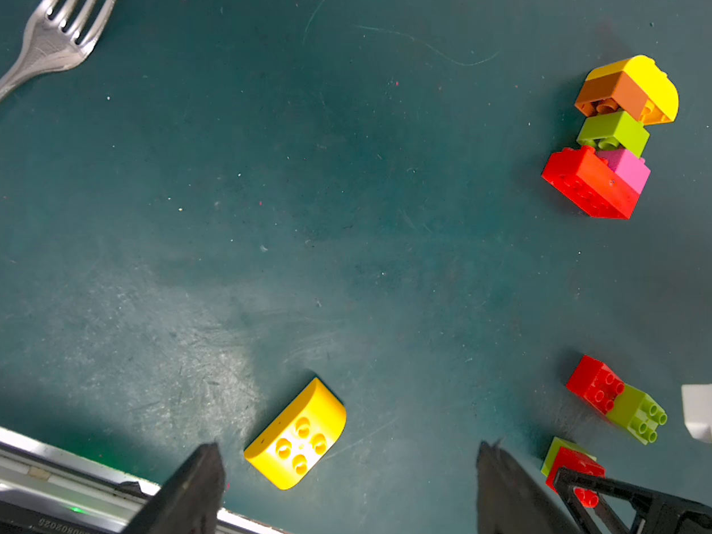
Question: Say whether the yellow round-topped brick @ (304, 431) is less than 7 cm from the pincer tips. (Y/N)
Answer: N

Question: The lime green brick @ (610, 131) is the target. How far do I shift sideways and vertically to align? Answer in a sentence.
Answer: The end effector points straight at the lime green brick @ (610, 131) after shifting 17.8 cm right and 4.0 cm up.

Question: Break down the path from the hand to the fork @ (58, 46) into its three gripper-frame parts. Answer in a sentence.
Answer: Along the gripper's own axes, the fork @ (58, 46) is offset from the fingertips by 14.5 cm left, 8.9 cm up and 14.8 cm forward.

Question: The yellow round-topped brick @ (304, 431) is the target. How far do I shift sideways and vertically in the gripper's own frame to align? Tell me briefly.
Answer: Shift 3.0 cm left and 10.7 cm down.

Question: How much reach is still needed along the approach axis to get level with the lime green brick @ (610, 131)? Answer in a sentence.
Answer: The lime green brick @ (610, 131) lies ahead of the gripper tips, along the gripper axis, by 20.9 cm.

